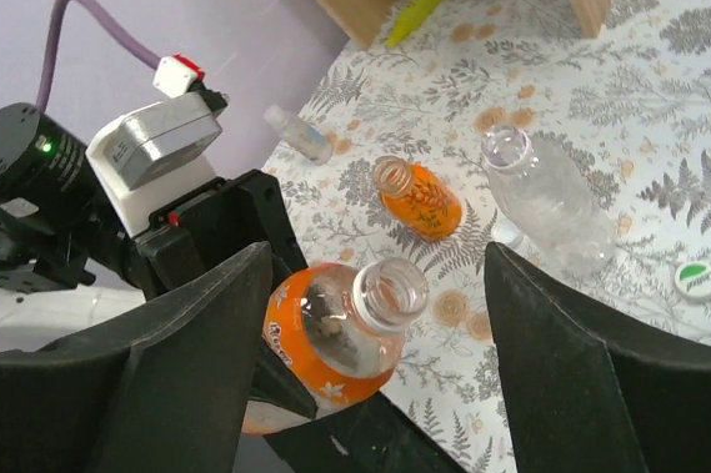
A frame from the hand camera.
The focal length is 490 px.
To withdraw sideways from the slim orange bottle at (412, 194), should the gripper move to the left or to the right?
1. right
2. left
2.
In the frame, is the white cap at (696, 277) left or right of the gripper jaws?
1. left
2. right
2.
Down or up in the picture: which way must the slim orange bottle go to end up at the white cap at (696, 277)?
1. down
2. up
1.
